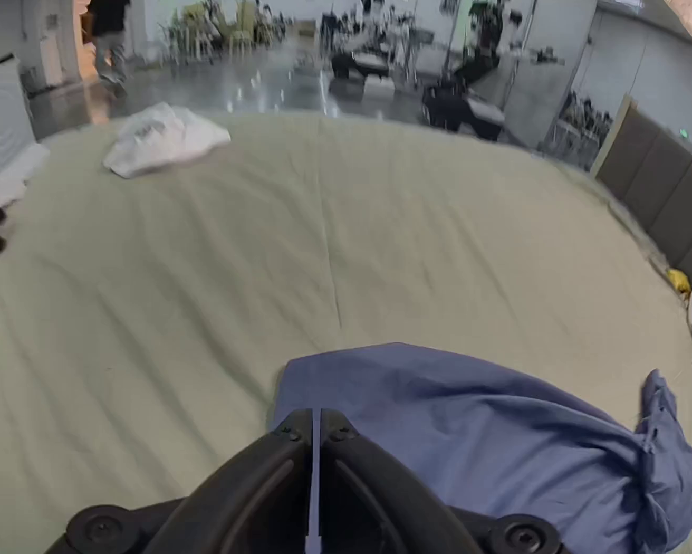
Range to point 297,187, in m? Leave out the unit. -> 0.407
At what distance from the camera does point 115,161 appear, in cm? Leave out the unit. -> 39.6
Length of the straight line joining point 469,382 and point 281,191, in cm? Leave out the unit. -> 32.6
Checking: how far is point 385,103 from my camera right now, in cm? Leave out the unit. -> 264.8
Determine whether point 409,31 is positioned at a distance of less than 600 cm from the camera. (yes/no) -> Yes
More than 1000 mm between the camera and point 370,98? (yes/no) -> Yes
